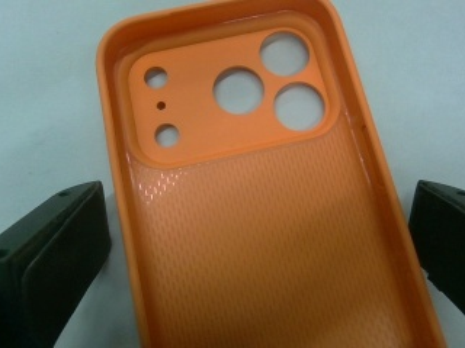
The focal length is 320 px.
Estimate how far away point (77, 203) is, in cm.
7.5
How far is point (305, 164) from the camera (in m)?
0.10
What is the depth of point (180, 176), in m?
0.10
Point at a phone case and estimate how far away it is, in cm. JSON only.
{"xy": [259, 189], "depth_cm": 9.8}
